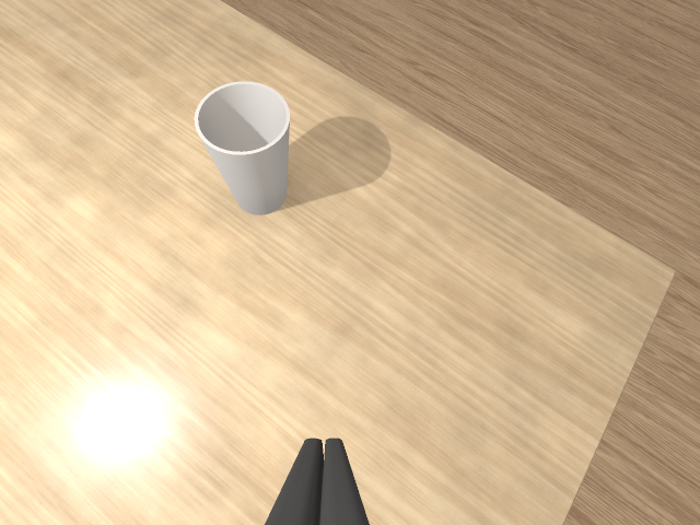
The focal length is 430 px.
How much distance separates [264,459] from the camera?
353 millimetres

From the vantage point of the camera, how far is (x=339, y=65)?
1.824 meters

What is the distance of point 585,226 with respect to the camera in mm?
460

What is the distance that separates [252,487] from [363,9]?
2115 millimetres

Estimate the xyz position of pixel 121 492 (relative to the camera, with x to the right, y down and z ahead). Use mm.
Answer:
(-179, 181, 338)

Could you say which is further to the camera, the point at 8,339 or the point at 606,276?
the point at 606,276

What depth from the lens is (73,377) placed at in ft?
1.214

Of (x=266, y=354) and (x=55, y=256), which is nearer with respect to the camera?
(x=266, y=354)

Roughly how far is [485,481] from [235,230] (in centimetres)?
32.3

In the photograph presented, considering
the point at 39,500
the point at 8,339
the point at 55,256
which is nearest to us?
the point at 39,500

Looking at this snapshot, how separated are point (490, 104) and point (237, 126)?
163.2 cm

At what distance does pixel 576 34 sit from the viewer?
6.515 ft

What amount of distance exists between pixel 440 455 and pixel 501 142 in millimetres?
1577

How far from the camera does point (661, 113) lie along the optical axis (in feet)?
5.962

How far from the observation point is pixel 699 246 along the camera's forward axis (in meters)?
1.563

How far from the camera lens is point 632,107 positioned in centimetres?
182.1

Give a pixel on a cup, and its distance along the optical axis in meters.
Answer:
[247,129], 0.408 meters

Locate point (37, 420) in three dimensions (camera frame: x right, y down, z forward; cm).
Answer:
(-25.8, 13.1, 35.5)
